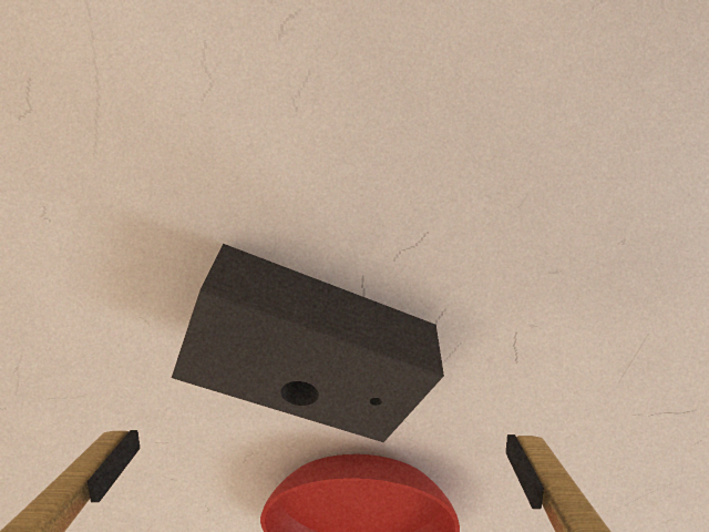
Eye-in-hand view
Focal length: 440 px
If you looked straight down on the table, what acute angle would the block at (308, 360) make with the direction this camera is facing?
Roughly 68°.
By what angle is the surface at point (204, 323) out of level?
Roughly 0°.
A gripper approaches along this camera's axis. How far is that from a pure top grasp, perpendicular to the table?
Roughly 36°.
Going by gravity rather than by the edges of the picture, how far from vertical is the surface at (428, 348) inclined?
Roughly 0°.
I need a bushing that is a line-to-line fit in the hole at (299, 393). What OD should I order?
Roughly 0.5 inches.
